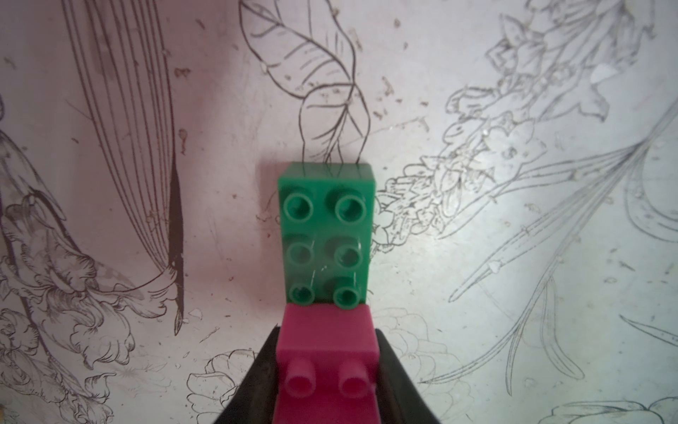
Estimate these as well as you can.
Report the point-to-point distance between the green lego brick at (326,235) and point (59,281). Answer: 15.8 centimetres
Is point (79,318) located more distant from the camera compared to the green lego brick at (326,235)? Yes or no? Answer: yes
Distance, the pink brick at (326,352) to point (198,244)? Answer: 7.6 centimetres
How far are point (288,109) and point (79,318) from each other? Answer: 17.2 centimetres
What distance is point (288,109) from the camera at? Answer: 8.6 centimetres
